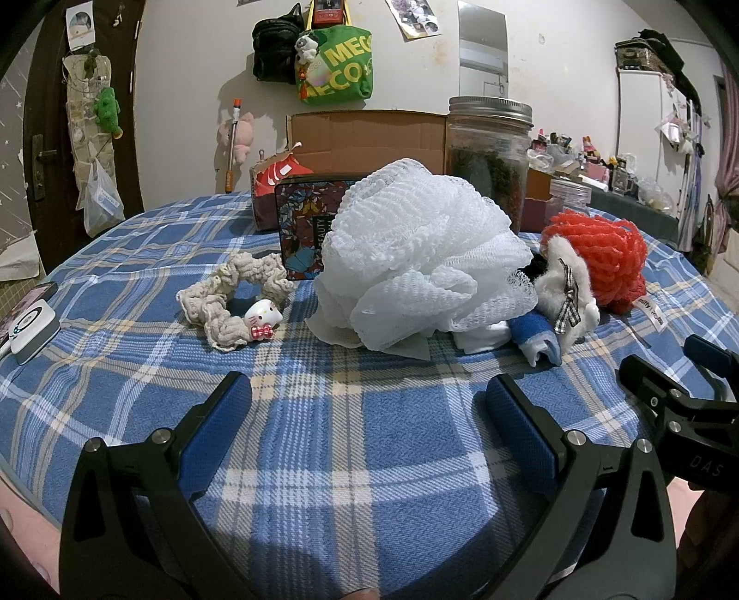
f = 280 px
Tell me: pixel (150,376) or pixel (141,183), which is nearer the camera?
pixel (150,376)
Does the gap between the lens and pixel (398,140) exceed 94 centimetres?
no
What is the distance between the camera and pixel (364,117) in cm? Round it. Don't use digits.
forty-three centimetres
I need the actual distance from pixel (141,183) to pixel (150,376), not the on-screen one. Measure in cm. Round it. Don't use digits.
one hundred sixty-nine centimetres
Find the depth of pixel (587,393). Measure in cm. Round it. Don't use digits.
ten centimetres
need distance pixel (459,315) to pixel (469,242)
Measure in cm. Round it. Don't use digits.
three centimetres
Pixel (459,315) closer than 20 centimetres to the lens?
yes
